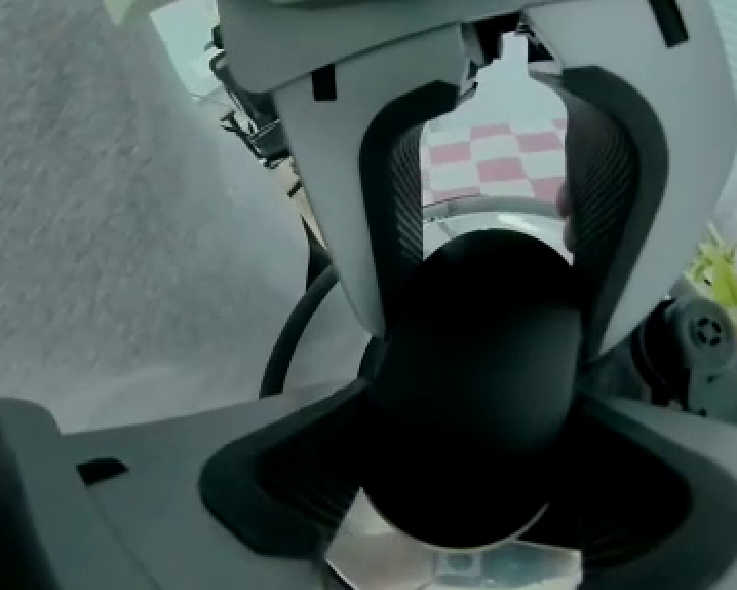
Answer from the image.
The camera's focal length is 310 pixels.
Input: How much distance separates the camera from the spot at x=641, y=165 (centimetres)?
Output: approx. 5.7 cm
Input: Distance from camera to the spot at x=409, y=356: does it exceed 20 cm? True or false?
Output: false
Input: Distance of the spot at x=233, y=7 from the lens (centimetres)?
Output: approx. 6.7 cm
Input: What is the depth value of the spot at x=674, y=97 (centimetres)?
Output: approx. 4.0 cm
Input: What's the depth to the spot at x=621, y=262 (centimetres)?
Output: approx. 7.5 cm
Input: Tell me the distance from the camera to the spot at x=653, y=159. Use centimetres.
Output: approx. 5.3 cm
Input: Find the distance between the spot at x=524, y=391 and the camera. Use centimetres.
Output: approx. 7.3 cm
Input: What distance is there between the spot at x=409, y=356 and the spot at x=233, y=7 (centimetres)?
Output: approx. 11.2 cm
